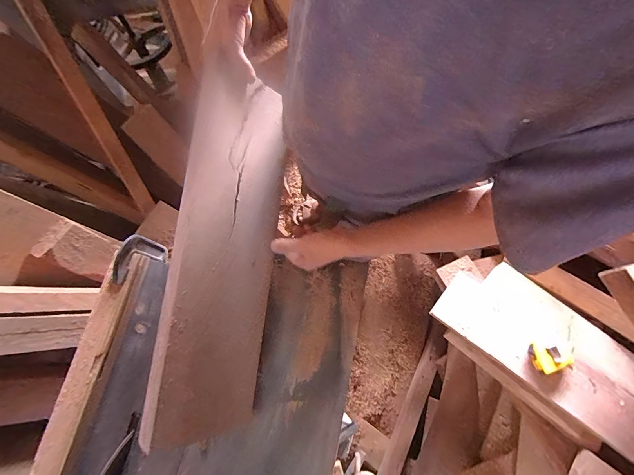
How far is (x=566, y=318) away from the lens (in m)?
0.745

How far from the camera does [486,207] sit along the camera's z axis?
367 mm

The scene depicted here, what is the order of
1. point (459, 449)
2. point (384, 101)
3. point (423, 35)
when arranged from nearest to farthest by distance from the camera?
point (423, 35), point (384, 101), point (459, 449)

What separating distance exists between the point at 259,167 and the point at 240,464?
0.519 m

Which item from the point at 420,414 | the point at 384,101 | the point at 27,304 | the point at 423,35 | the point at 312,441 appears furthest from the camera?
the point at 420,414

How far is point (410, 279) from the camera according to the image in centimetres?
122.1

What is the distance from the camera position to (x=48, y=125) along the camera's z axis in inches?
38.34

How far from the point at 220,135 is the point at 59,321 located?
2.001 ft

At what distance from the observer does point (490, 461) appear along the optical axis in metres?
0.812

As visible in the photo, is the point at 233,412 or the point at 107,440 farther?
the point at 107,440

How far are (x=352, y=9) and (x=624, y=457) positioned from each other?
3.301 feet

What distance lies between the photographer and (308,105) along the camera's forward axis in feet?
1.135

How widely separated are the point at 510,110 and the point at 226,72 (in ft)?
1.497

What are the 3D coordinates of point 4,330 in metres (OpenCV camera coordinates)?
(-0.653, 0.194, 0.625)

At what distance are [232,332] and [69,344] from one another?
0.538m

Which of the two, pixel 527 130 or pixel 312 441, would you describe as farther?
pixel 312 441

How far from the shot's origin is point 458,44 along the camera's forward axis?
0.570 ft

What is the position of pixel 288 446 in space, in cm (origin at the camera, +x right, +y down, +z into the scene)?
(-5.0, 37.4, 53.4)

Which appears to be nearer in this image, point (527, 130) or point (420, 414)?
point (527, 130)

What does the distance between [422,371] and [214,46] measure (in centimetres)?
117.0

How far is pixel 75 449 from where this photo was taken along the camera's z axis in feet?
1.666

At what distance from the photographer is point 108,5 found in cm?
93.9

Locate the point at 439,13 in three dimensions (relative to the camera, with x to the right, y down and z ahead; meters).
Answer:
(0.069, -0.128, 0.170)
